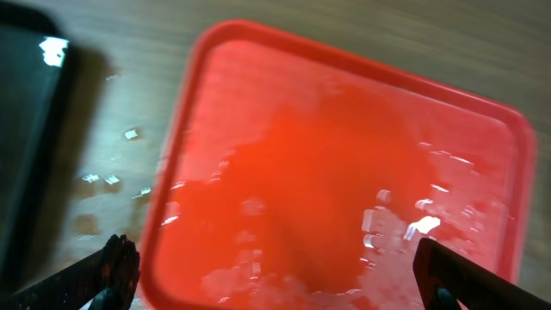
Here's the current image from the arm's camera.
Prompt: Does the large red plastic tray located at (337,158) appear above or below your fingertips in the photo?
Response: The large red plastic tray located at (337,158) appears above the fingertips in the photo.

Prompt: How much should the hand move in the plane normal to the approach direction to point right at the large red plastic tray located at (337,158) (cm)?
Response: To line the gripper up with the large red plastic tray located at (337,158) in its own frame, it should move 6.7cm to the right and 6.4cm down.

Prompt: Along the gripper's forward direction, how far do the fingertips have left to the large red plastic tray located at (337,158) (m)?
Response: The fingertips would draw level with the large red plastic tray located at (337,158) after a forward move of 0.200m.

